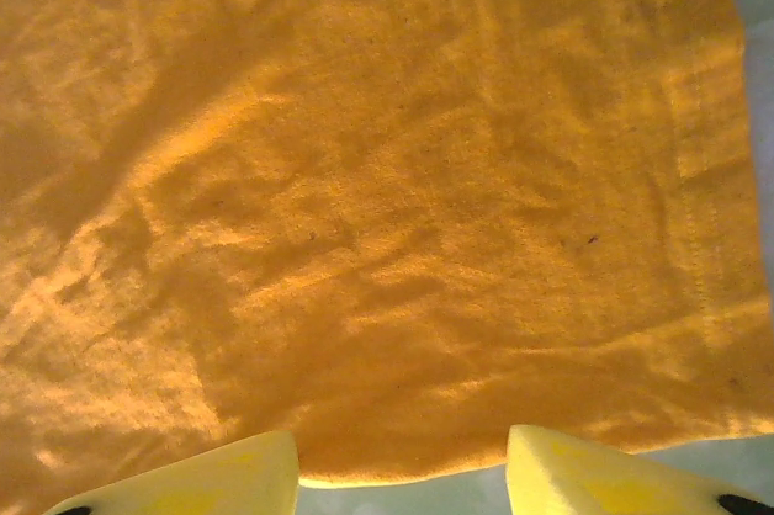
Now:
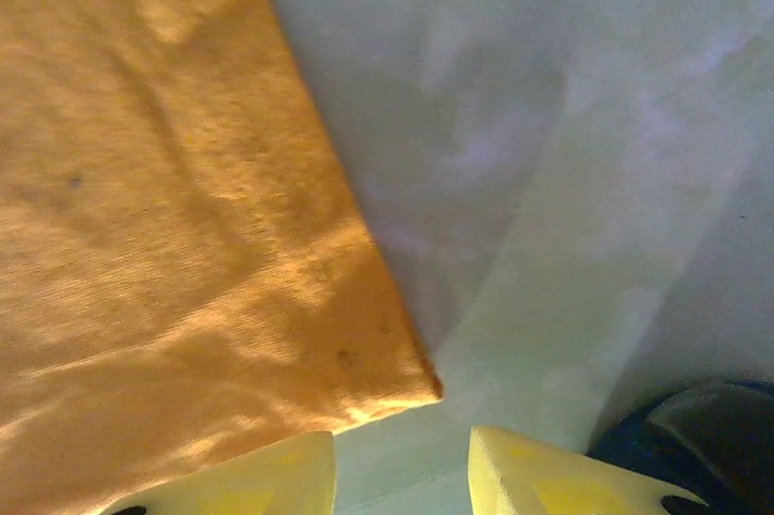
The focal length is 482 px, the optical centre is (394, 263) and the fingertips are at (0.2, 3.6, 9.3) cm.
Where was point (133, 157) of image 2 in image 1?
[636, 233]
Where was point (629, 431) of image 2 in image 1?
out of view
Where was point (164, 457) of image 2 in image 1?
[578, 428]
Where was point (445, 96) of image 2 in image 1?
out of view
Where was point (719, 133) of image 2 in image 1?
out of view
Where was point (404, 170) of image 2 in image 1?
out of view
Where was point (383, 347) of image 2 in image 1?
[766, 382]
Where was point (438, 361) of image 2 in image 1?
out of view
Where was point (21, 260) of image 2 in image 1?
[538, 278]
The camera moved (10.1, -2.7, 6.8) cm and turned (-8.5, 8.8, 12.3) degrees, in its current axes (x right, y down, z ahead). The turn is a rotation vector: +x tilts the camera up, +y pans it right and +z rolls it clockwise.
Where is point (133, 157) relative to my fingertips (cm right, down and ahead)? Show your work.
Same point in image 1: (636, 233)
Lens distortion: small
Corrected for the turn = (636, 233) rotated by (8.5, -8.8, -12.3) degrees = (536, 123)
Parallax in x = 536 - 133 = 403 px
Pixels from centre = 536 - 394 = 142 px
Depth = (focal length * move right - pixels from centre * move ahead) / parallax = (482 * 10.1 - 142 * 6.8) / 403 = (4868.2 - 965.6) / 403 = 3902.6 / 403 = 9.7 cm
Right of the camera = (x - centre x) * depth / focal length = (133 - 394) * 9.7 / 482 = -5.3 cm
Down from the camera = (y - centre y) * depth / focal length = (157 - 263) * 9.7 / 482 = -2.1 cm
From the fingertips = (right, down, depth) - fingertips = (-5.3, -2.1, 9.7) - (0.2, 3.6, 9.3) = (-5.5, -5.7, 0.4) cm
Is that point where the fingertips would close? no
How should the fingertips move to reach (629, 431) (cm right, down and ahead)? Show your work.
Same point in image 1: out of view, so can't triangulate
Estimated depth ≈ 11.6 cm
Right of the camera = (x - centre x) * depth / focal length = (629 - 394) * 11.6 / 482 = 5.7 cm
Down from the camera = (y - centre y) * depth / focal length = (431 - 263) * 11.6 / 482 = 4.0 cm
From the fingertips = (right, down, depth) - fingertips = (5.7, 4.0, 11.6) - (0.2, 3.6, 9.3) = (5.5, 0.4, 2.3) cm
Is that point where the fingertips would close? no
